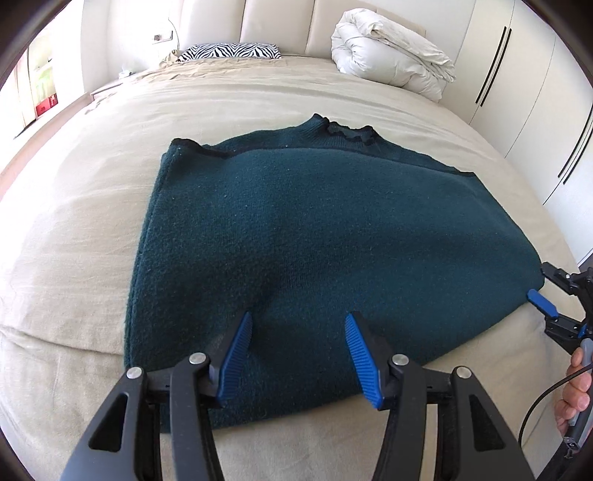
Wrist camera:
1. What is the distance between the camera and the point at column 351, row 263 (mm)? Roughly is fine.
152 millimeters
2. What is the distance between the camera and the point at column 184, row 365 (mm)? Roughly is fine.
68 millimeters
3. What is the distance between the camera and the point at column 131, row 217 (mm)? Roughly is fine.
154 millimeters
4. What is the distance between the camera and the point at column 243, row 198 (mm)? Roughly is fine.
168 millimeters
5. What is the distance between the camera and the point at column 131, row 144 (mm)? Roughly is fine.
220 millimeters
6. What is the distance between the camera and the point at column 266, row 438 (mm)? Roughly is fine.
91 millimeters
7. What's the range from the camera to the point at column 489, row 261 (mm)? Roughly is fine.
179 millimeters
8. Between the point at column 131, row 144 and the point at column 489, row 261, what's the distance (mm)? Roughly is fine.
461 millimeters
